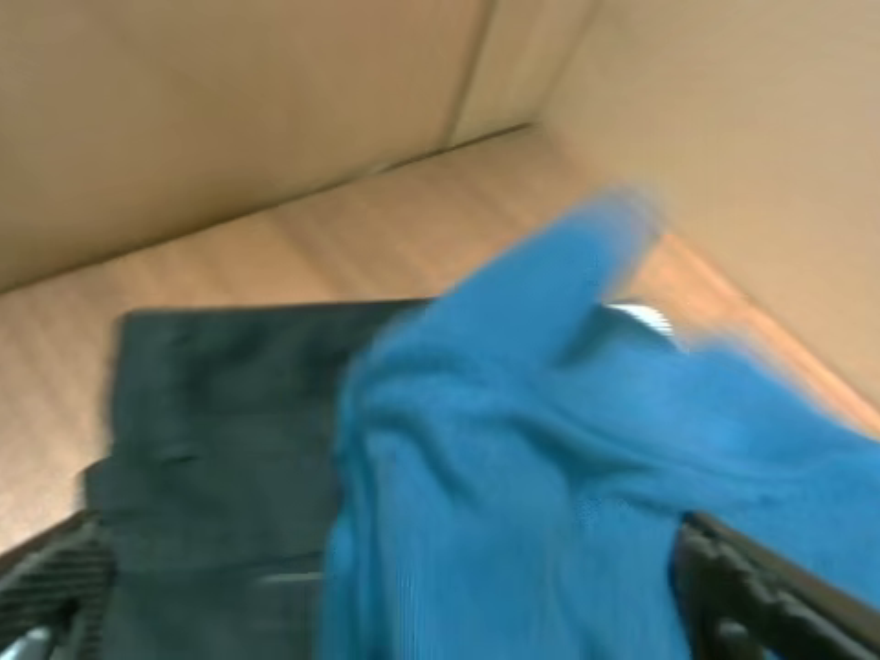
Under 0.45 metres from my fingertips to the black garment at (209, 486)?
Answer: Yes
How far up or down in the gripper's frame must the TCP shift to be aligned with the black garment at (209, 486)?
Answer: 0.115 metres down
